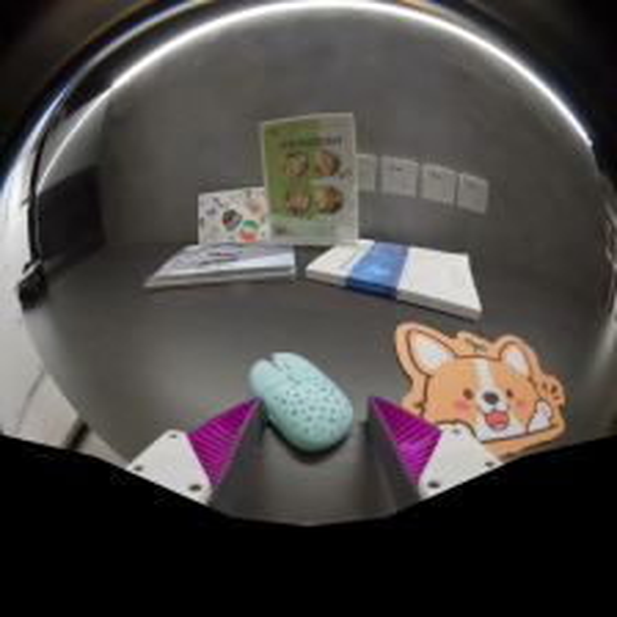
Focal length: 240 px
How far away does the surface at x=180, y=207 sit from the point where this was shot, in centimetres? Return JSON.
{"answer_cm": 65.1}

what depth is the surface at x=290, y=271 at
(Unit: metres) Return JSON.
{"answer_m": 0.421}

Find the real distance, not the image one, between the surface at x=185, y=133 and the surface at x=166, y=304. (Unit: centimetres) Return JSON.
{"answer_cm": 58.2}

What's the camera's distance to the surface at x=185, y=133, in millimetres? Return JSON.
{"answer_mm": 521}

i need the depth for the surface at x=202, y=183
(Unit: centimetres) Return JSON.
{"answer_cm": 60.0}

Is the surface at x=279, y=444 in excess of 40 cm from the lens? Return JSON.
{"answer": false}

